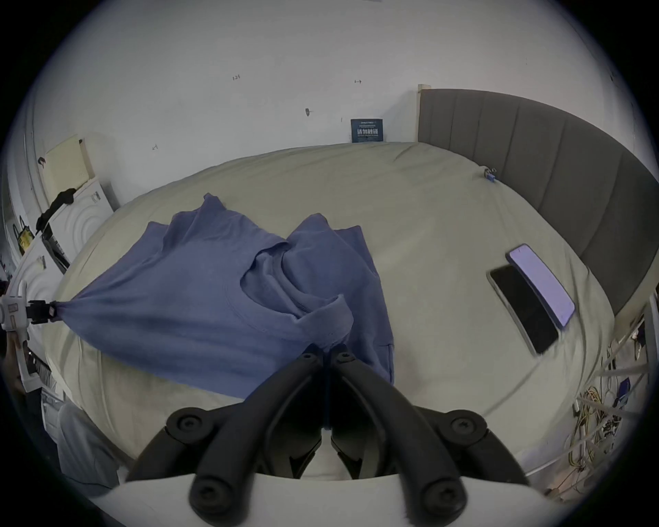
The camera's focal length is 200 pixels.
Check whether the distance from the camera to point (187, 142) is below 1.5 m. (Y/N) Y
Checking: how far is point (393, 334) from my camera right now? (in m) 0.184 m
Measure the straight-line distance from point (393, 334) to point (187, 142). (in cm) 132.5 cm
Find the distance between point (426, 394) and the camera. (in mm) 137 mm
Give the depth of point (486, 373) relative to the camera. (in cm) 13.5 cm
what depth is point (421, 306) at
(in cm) 20.3 cm
